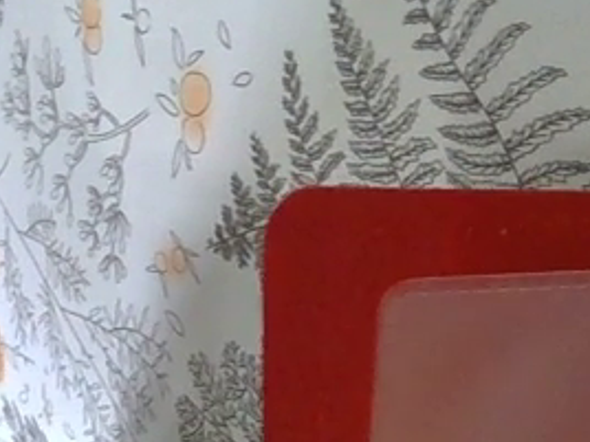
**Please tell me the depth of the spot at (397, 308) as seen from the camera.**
3.7 inches

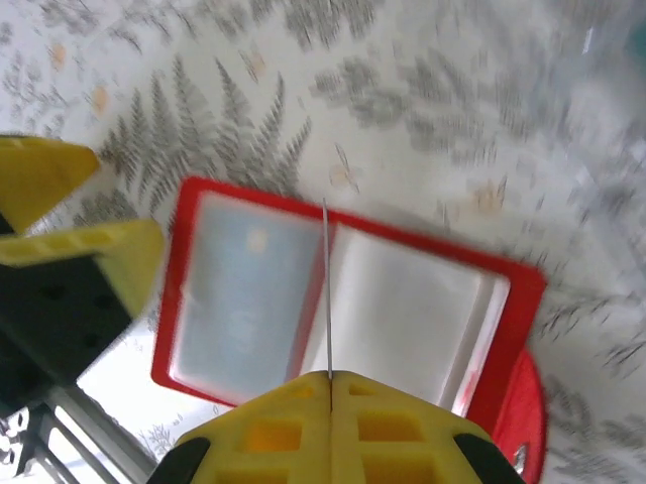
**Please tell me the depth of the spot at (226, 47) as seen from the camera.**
8.0 inches

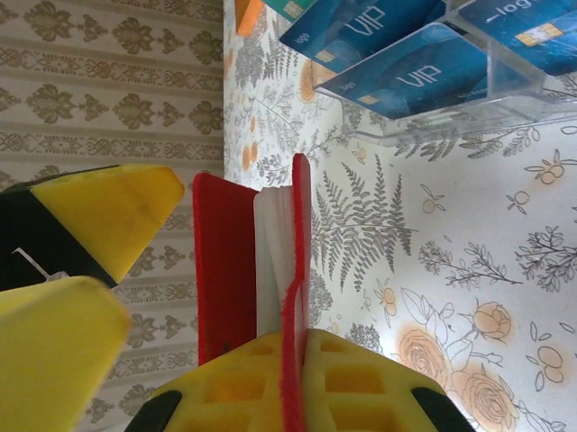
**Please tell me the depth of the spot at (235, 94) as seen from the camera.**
22.4 inches

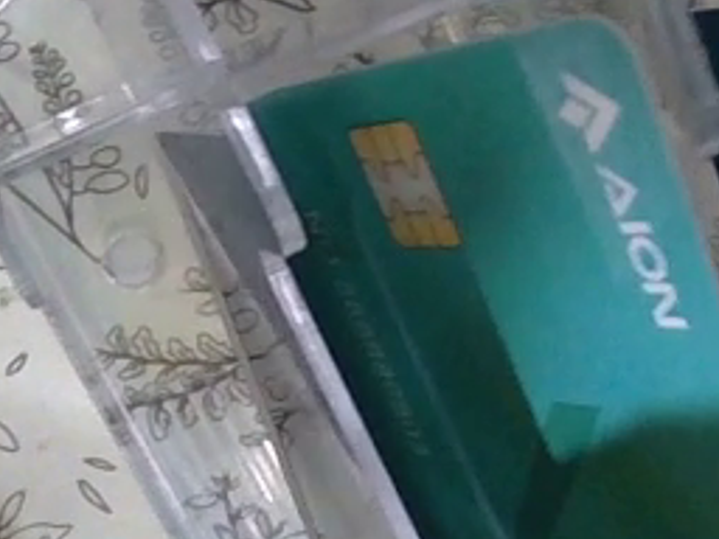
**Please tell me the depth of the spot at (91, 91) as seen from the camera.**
5.0 inches

